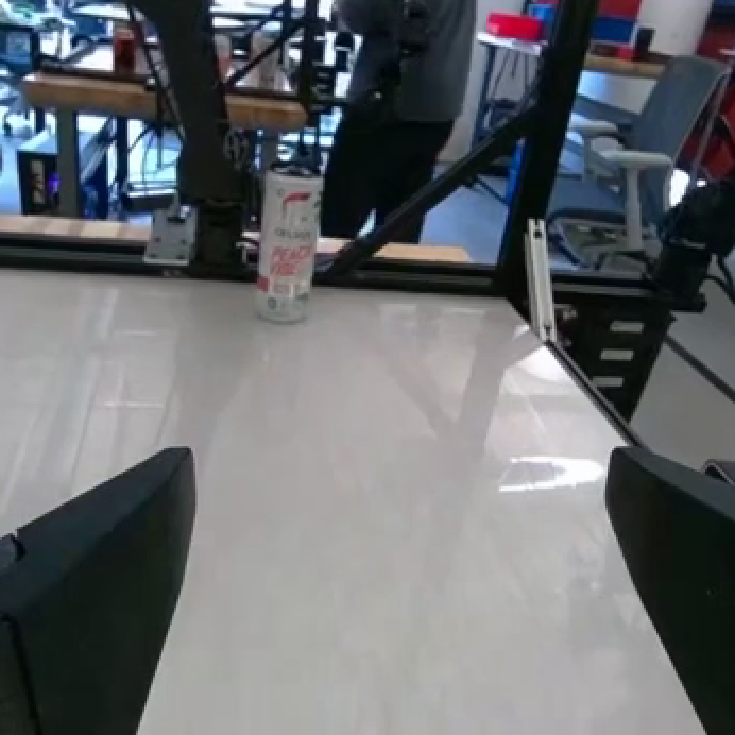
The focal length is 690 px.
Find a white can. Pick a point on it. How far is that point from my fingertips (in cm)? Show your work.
Where the fingertips would meet: pixel (403, 479), depth ≈ 11.0 cm
White can: pixel (294, 185), depth ≈ 67.9 cm
Ahead = object depth − fingertip depth = 67.9 − 11.0 = 56.9 cm
Right of the fingertips ≈ -5.4 cm
Down from the fingertips ≈ -19.0 cm
Total distance = √(ahead² + right² + down²) = √(56.9² + (-5.4)² + (-19.0)²) = 60.2 cm
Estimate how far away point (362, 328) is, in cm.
77.6
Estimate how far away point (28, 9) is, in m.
3.486
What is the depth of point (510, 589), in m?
0.450
